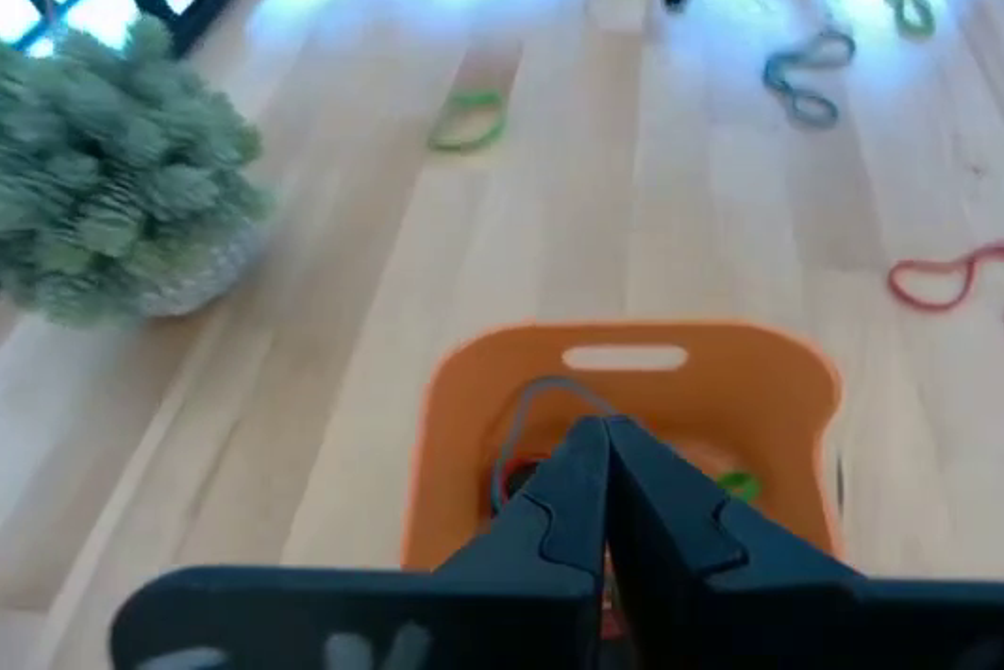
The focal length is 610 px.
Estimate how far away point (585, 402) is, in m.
0.257
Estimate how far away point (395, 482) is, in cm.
27.9
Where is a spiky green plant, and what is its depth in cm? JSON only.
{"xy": [87, 153], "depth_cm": 25.8}
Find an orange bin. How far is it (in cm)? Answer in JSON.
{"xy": [733, 387], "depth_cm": 24.2}
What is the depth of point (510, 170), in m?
0.399
